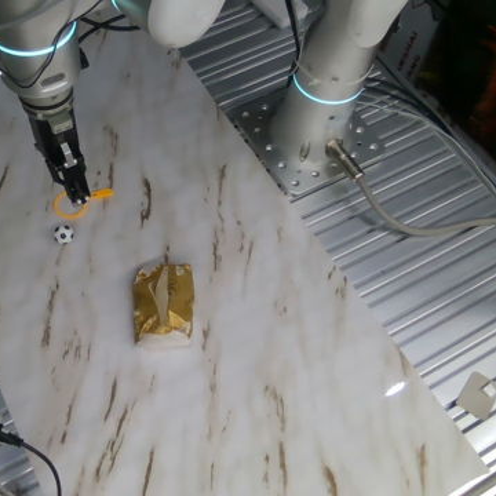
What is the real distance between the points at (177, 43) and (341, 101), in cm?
51.6
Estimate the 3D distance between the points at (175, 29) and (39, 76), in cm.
17.5
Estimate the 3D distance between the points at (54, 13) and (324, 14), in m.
0.486
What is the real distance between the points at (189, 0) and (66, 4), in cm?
13.7
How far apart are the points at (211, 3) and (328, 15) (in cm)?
38.6
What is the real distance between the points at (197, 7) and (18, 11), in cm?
17.8
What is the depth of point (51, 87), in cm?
73.9
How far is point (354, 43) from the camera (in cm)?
96.6
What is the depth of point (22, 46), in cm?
67.4
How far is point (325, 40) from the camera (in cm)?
98.7
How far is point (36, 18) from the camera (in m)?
0.646
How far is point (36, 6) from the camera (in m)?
0.633
